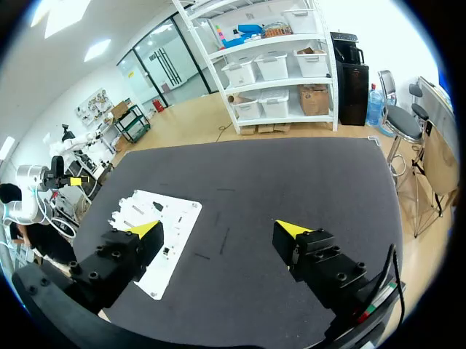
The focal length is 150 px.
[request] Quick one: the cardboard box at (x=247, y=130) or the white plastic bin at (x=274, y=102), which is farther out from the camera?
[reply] the cardboard box
